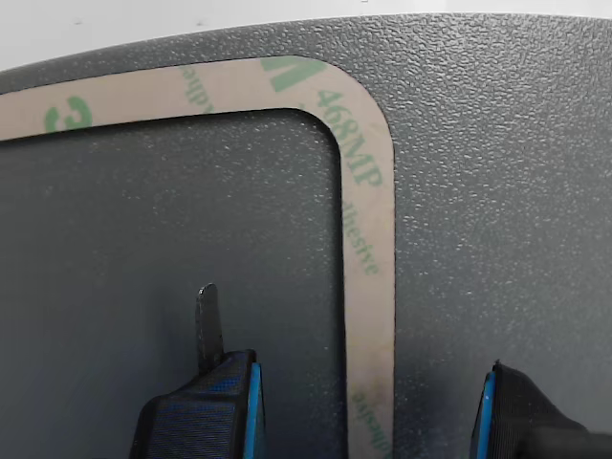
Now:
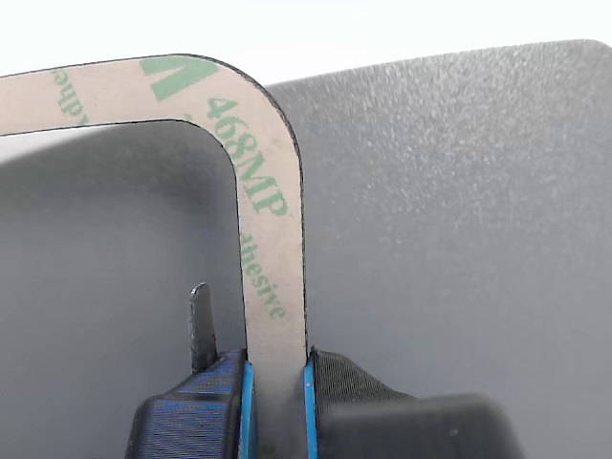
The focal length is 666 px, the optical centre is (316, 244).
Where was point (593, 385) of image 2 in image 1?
out of view
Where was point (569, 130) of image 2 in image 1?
out of view
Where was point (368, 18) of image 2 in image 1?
out of view
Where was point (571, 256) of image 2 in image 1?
out of view
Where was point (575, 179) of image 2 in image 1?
out of view
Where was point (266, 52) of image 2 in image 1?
out of view
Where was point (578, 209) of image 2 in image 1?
out of view
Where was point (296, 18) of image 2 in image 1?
out of view
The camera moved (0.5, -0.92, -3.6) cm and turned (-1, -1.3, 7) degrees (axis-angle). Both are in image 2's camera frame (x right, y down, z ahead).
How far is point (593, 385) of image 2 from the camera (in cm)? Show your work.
Match in image 1: out of view, so can't triangulate
Depth by eye ≈ 19.2 cm
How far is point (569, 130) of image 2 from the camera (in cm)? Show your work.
Match in image 1: out of view, so can't triangulate
Depth by eye ≈ 16.7 cm
